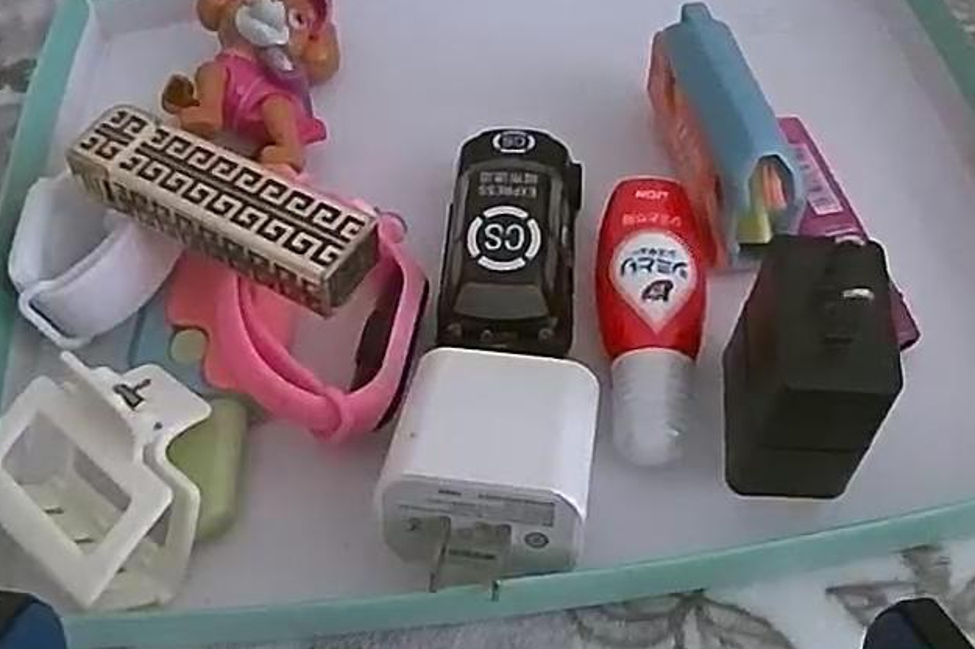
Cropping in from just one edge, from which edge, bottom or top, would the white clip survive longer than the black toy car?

top

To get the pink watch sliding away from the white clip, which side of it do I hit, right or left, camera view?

left

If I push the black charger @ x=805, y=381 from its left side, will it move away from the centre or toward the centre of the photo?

away from the centre

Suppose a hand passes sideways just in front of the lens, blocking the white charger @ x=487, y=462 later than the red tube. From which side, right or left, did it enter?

right

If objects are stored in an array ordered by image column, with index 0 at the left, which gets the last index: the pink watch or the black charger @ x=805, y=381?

the black charger

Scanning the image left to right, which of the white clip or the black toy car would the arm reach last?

the black toy car

